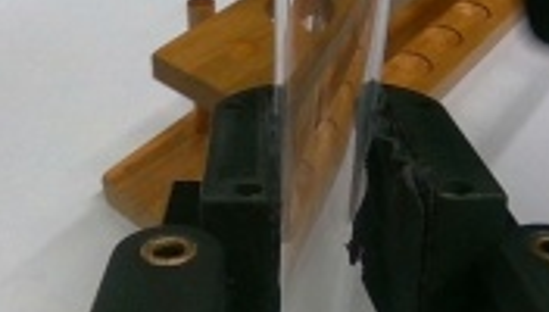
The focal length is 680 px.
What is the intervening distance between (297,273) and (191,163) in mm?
167

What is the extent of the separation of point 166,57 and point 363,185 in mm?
110

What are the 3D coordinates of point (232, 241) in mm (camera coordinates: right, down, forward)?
(-5, 10, 79)

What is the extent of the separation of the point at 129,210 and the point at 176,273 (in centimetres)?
18.2

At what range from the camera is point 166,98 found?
30.2 centimetres

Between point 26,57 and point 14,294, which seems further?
point 26,57

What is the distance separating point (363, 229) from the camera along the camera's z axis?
9.5cm

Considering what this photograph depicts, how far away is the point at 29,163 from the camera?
0.270m

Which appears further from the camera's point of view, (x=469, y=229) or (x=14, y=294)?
(x=14, y=294)

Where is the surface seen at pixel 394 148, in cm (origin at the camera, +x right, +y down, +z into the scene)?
(1.5, -0.1, 8.6)

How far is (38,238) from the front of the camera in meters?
0.244

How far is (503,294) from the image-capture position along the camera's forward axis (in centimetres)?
7.1

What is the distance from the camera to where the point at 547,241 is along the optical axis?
0.075m

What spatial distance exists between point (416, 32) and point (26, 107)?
18.3 centimetres

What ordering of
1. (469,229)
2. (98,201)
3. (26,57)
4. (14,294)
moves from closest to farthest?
(469,229)
(14,294)
(98,201)
(26,57)

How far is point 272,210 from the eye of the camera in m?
0.080

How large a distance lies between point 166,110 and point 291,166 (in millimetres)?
221

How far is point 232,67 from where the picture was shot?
0.597 feet

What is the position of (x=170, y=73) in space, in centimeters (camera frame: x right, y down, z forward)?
(-2.9, -2.3, 18.4)

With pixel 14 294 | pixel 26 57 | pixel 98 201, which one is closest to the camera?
pixel 14 294

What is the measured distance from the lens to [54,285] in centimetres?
23.0

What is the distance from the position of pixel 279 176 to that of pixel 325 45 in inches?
0.80
